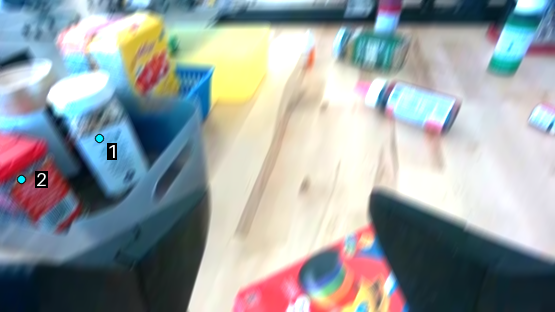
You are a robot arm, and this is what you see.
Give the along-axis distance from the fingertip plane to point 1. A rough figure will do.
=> 0.13 m.
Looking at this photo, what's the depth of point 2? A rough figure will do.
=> 0.21 m.
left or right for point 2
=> Left.
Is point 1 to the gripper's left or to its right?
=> Left.
